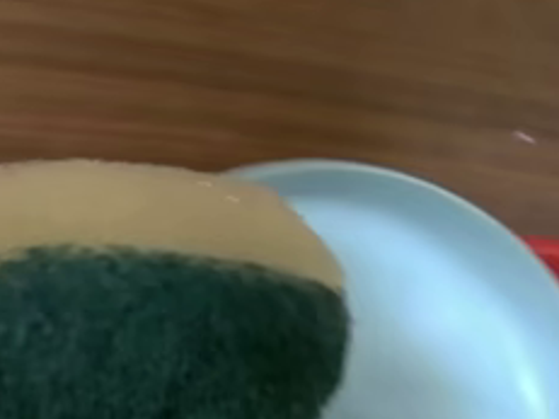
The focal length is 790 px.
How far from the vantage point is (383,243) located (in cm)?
24.9

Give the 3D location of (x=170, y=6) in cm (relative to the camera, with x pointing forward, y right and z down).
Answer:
(25.3, -3.5, -6.4)

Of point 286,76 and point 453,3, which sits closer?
point 286,76

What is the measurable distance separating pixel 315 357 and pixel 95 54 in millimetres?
187

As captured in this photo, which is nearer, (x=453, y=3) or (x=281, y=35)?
(x=281, y=35)

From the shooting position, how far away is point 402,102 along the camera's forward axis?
28.6 cm

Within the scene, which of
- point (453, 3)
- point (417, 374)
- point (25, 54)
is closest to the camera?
point (25, 54)

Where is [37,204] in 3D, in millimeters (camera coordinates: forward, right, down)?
(67, -21, -1)

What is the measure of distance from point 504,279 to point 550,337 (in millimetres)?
26

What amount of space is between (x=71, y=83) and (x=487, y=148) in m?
0.147

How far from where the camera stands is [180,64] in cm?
25.1

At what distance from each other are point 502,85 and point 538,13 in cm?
3.2

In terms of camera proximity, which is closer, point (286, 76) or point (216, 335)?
point (216, 335)

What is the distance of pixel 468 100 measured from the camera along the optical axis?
0.977 feet

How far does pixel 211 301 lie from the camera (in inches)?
2.67

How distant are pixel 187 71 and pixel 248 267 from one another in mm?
192

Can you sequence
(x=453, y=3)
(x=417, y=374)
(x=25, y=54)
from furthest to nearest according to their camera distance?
(x=453, y=3) > (x=417, y=374) > (x=25, y=54)

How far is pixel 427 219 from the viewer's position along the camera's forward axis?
25.2 centimetres

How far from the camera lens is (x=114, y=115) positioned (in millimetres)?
239

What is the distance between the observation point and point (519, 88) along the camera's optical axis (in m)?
0.308

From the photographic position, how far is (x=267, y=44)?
266mm

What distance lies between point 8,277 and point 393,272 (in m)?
0.199

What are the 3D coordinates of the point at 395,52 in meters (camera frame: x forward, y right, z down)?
(0.288, 0.037, -0.052)
